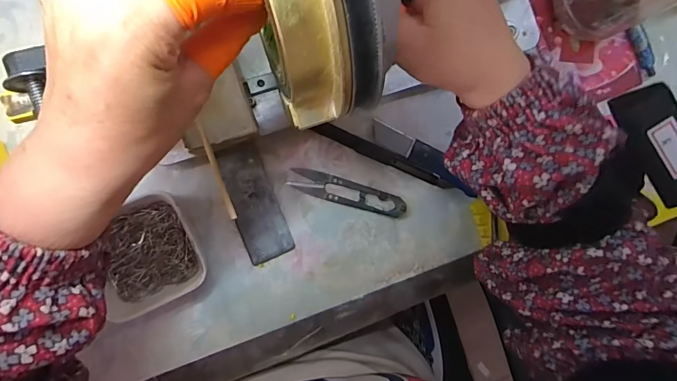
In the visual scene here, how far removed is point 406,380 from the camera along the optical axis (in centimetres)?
29.7

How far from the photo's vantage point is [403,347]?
434mm

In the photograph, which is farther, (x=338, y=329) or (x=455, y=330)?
(x=455, y=330)

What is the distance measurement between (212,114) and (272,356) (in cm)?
20.3

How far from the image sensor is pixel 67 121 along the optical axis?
155 millimetres

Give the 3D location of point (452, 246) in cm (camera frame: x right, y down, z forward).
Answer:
(10.2, 5.0, 35.8)

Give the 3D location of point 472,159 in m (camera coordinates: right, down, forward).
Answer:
(0.084, -0.019, 0.251)

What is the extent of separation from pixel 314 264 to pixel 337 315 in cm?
4.8

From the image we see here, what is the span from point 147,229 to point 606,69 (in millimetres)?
437

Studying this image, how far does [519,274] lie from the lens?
0.26m

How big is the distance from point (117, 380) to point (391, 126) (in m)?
0.30

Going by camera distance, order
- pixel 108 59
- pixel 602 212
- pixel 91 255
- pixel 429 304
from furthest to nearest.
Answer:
pixel 429 304 > pixel 602 212 > pixel 91 255 > pixel 108 59

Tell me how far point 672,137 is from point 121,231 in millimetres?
367

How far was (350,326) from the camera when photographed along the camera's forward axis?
1.130 ft

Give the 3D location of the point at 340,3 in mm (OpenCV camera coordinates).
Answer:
(1, -69, 147)

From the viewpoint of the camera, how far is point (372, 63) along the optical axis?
6.68 inches

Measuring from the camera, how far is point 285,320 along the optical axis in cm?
33.5

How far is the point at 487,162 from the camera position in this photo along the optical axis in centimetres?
24.0

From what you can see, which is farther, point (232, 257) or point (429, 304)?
point (429, 304)

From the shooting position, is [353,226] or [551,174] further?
[353,226]

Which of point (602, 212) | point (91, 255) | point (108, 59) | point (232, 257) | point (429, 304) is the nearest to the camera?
point (108, 59)

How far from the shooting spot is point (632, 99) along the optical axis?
0.774 ft

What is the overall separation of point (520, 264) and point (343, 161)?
0.16 metres
